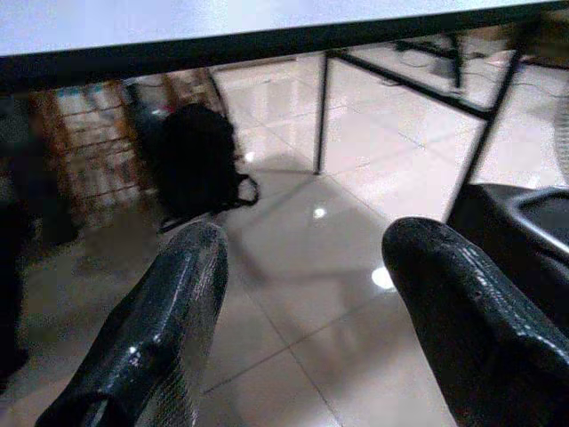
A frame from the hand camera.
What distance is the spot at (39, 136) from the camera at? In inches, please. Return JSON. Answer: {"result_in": 35.1}
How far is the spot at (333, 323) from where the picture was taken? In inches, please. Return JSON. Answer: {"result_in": 34.1}
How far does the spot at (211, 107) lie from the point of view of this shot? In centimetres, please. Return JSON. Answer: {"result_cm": 114.7}
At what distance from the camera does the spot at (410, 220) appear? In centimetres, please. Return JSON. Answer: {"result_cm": 9.5}
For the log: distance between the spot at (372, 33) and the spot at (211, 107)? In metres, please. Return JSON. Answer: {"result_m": 0.816}
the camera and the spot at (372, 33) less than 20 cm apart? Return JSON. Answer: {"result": false}
